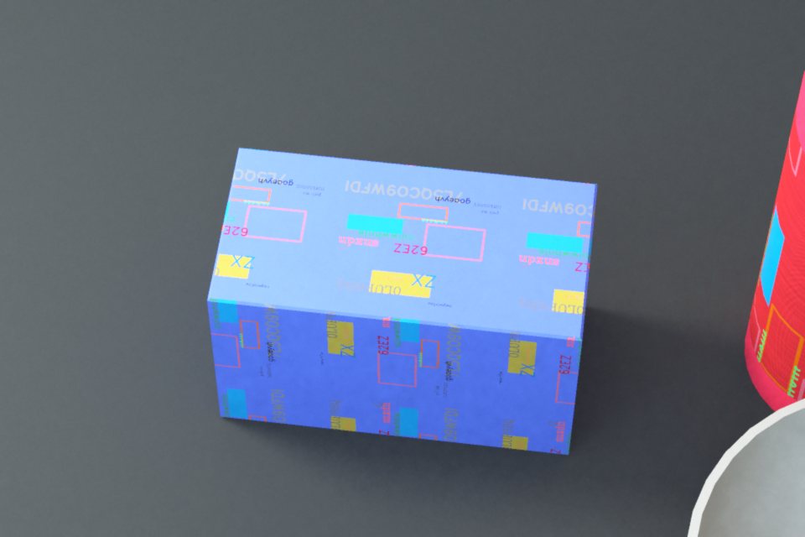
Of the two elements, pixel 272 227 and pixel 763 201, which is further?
pixel 763 201

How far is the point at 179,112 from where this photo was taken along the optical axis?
2.948ft

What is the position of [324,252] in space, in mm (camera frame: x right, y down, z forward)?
(-26, -5, 773)

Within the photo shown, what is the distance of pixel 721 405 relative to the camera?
32.48 inches

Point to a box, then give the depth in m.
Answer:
(402,299), 0.762 m

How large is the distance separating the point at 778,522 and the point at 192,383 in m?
0.207

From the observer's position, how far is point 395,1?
931 mm

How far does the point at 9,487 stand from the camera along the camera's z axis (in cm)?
80.6

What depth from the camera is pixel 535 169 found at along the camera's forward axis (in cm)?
88.4

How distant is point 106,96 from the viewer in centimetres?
90.3

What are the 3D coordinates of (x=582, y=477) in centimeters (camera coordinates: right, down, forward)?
(6.1, 7.1, 80.8)

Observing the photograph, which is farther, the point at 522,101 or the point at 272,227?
the point at 522,101

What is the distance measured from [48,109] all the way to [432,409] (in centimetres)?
20.6

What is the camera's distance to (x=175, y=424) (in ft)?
2.690

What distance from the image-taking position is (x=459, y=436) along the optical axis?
0.812 meters

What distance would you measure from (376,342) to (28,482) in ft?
0.438

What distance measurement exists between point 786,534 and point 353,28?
27.0 cm
